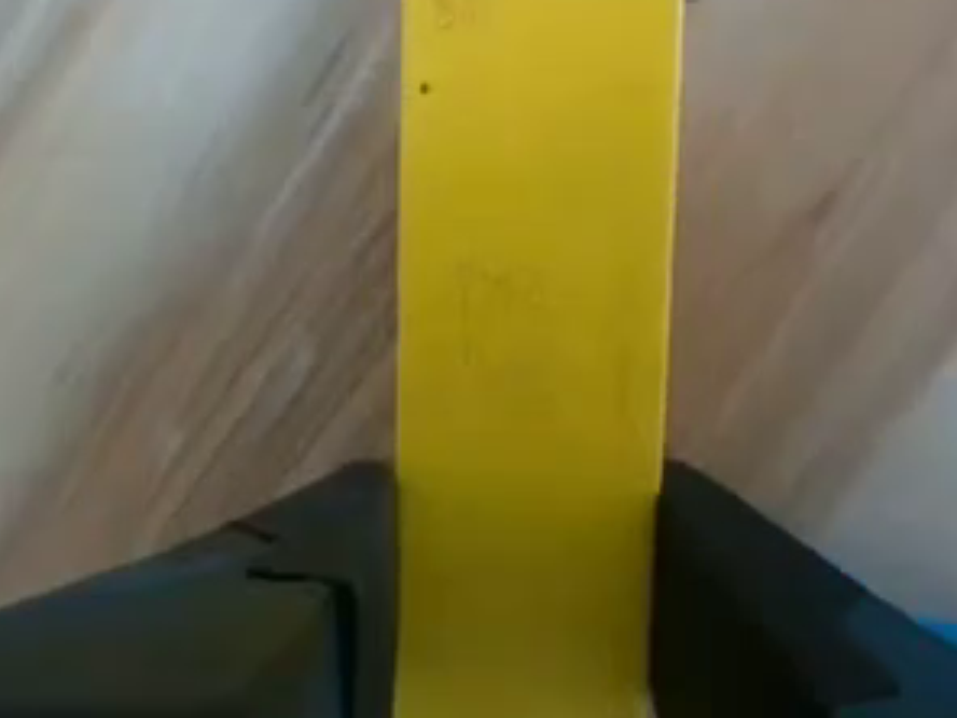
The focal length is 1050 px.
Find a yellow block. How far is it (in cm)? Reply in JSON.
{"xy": [541, 24], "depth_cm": 9.0}
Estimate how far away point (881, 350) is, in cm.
10.8
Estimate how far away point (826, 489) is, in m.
0.110
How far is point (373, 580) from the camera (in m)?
0.079
